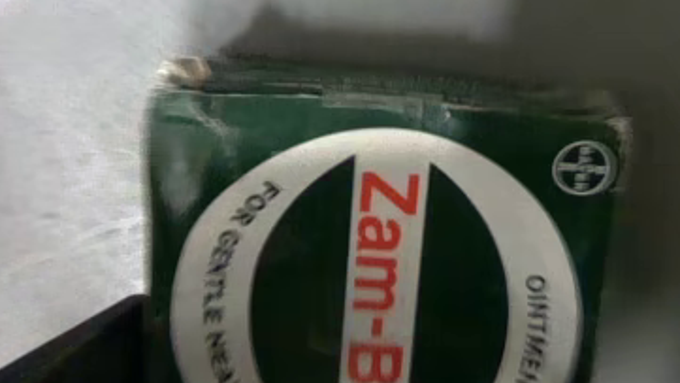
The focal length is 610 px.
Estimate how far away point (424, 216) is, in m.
0.08
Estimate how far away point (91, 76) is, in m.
0.10
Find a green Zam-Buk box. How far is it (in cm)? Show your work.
Pixel: (381, 206)
Opposite edges: (150, 256), (600, 259)
Size in pixels = √((600 − 150)² + (259 − 256)²) = 450 px
True size ≈ 5.9 cm
Distance from the camera = focal length × true size ÷ size in pixels = 610 × 5.9 ÷ 450 = 8.0 cm
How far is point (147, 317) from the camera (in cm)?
8.0
